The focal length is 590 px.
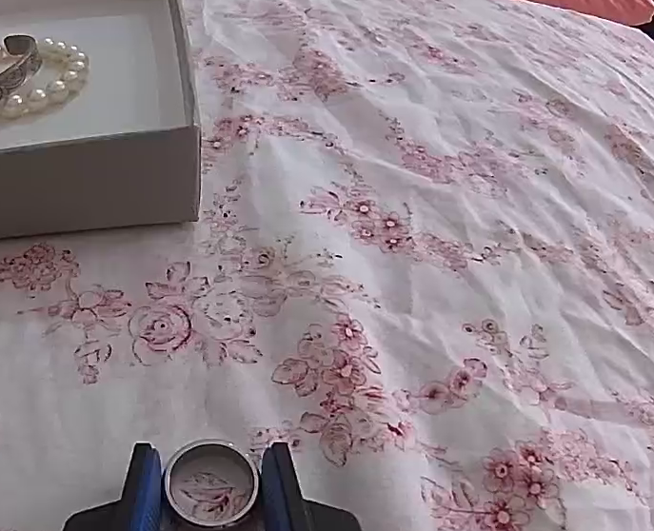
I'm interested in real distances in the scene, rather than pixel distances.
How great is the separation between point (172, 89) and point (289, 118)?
0.048 meters

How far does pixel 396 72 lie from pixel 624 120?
13.7 cm

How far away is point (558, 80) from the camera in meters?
0.311

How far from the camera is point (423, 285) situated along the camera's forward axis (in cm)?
17.4

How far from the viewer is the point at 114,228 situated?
17.1 centimetres

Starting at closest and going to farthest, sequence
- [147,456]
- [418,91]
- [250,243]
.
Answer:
[147,456] < [250,243] < [418,91]

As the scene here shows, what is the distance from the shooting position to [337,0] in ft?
1.115

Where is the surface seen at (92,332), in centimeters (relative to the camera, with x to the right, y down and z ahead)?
(-6.1, 1.7, 14.4)

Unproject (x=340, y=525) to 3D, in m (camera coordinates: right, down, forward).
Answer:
(0.003, 0.043, 0.091)

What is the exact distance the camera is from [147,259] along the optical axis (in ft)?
0.540

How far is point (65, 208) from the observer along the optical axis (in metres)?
0.157

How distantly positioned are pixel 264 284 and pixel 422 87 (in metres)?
0.150

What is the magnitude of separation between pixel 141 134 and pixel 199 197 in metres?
0.029

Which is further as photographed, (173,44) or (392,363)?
(173,44)

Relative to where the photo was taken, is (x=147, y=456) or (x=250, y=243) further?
(x=250, y=243)

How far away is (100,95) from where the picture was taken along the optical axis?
22.2 centimetres

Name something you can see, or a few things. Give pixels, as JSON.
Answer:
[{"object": "silver ring", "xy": [211, 481]}]

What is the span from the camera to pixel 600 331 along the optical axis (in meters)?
0.175
